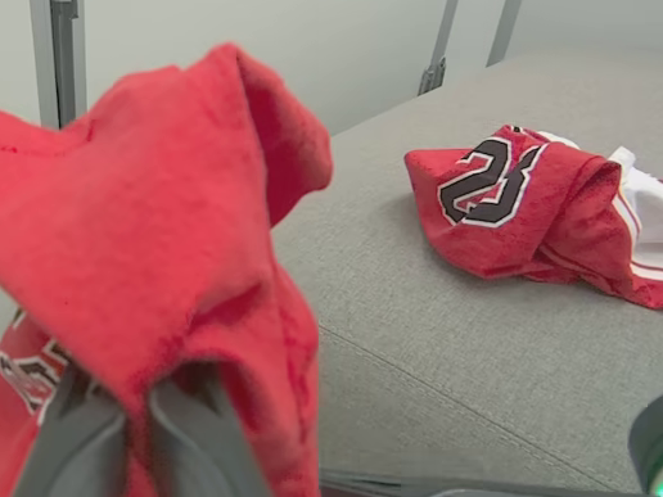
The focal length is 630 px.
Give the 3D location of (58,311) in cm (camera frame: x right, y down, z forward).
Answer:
(-3.5, 0.8, 7.5)

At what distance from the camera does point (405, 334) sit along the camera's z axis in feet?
1.531

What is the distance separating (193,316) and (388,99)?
1445 millimetres

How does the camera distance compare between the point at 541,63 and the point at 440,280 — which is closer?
the point at 440,280

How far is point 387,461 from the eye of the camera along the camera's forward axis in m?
0.447

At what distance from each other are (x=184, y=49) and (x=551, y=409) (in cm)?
63.3

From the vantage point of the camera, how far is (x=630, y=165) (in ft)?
1.681

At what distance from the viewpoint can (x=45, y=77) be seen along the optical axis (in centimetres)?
64.2

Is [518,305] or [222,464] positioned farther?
[518,305]

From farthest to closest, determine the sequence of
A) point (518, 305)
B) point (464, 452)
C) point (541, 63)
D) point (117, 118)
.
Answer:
point (541, 63) > point (518, 305) > point (464, 452) > point (117, 118)

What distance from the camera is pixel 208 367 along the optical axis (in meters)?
0.082

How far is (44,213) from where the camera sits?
83mm

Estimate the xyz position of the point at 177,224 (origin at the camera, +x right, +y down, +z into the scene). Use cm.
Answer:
(-2.0, -0.3, 8.3)

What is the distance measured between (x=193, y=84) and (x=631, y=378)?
1.370 feet

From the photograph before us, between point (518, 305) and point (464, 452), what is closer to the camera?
point (464, 452)

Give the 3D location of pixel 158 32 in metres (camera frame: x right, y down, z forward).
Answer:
(-0.214, -0.275, 0.776)

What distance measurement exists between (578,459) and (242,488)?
0.386 m

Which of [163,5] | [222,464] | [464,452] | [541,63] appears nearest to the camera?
[222,464]

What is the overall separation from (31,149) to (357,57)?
3.998 ft

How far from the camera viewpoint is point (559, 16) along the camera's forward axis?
4.753 feet

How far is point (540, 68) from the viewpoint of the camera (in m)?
1.035

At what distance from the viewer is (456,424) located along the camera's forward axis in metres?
0.430
